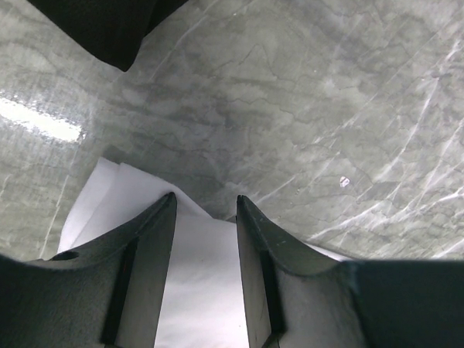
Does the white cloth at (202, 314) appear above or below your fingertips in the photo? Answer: The white cloth at (202, 314) appears below the fingertips in the photo.
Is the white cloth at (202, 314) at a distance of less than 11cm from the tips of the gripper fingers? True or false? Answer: true
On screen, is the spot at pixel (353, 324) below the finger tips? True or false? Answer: True.
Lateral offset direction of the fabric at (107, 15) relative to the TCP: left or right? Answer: I'm going with left.
